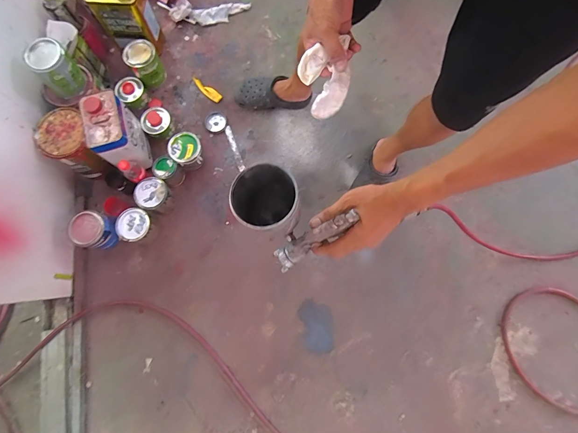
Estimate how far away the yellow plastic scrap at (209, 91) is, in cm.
114.4
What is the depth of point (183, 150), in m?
0.99
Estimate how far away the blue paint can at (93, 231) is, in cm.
97.8
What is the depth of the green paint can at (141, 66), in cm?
110.6
